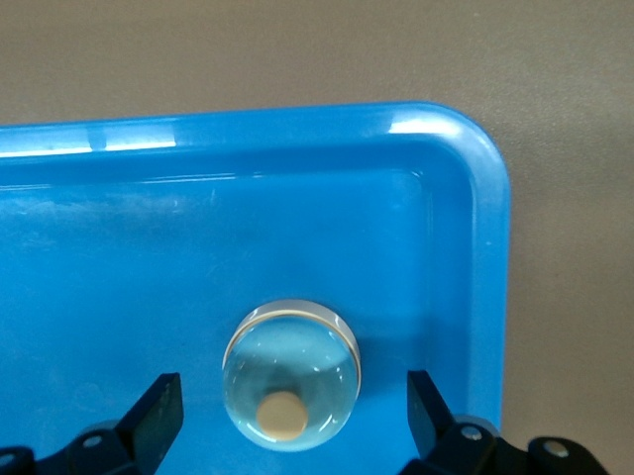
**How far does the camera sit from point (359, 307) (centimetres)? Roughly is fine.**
18 cm

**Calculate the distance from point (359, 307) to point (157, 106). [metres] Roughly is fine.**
0.13 m

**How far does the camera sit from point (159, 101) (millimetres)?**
171 mm

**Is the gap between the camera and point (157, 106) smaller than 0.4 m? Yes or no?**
yes

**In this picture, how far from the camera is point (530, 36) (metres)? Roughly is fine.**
0.16 m

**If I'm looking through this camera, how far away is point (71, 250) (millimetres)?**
182 mm

